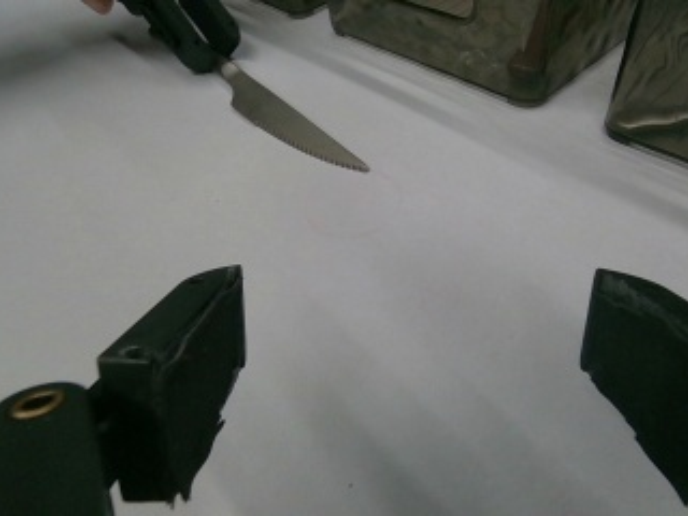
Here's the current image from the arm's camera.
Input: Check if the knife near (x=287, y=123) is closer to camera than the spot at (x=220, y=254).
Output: no
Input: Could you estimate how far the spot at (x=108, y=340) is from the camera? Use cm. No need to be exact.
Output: ~17 centimeters
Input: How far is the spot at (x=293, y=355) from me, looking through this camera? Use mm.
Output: ~148 millimeters
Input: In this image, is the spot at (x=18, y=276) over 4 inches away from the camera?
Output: yes
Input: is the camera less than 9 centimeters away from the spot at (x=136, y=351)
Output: yes
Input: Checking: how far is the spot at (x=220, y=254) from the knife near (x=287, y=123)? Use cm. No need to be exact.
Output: ~9 centimeters
